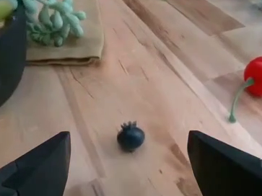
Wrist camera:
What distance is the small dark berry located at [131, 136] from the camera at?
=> 12.7 cm
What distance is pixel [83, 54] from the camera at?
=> 17.8 cm
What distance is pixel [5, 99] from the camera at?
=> 13.8 cm
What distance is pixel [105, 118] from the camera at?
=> 14.6 cm
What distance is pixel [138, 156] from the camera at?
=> 12.9 cm
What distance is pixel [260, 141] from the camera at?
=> 14.1 cm
